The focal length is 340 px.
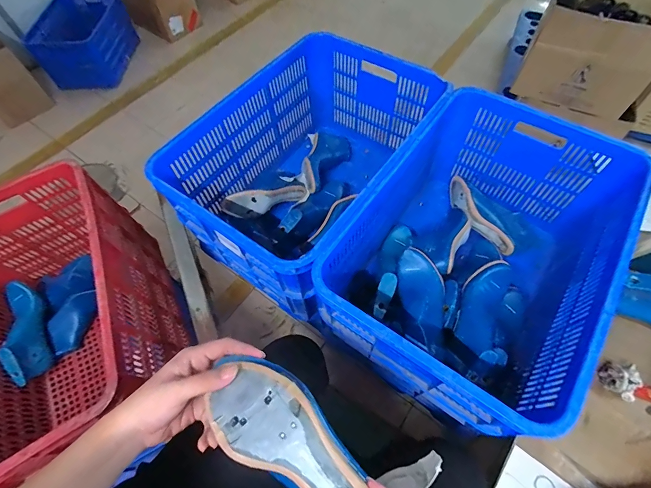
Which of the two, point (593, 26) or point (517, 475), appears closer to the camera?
point (517, 475)

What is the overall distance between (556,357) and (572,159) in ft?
1.507

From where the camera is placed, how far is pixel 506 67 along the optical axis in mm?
2255

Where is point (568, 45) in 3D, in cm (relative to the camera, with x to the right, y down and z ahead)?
(100.0, -81.6, 139.9)

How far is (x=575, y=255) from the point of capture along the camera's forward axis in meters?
0.763

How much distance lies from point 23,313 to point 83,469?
2.773 ft

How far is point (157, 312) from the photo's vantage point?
863mm

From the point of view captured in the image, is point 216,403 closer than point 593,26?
Yes

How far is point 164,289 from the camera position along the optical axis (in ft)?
3.279

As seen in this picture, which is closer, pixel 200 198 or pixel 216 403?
pixel 216 403

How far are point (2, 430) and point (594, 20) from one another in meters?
2.262

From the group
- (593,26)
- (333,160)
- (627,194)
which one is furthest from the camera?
(593,26)

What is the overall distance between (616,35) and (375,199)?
1407 millimetres

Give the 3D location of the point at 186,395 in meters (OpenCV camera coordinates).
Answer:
(-0.149, 0.163, 0.364)

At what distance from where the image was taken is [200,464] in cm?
52.9

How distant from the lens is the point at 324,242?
1.905 ft

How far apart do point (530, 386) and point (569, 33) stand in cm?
148.0

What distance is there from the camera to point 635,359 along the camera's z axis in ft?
2.098

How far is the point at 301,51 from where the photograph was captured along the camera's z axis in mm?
895

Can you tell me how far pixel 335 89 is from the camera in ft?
3.401

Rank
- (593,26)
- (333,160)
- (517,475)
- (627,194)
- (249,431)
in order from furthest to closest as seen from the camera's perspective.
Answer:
1. (593,26)
2. (333,160)
3. (627,194)
4. (517,475)
5. (249,431)

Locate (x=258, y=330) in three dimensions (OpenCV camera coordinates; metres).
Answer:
(-0.293, 0.379, 1.492)

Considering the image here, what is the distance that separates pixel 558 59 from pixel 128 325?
186.1 centimetres
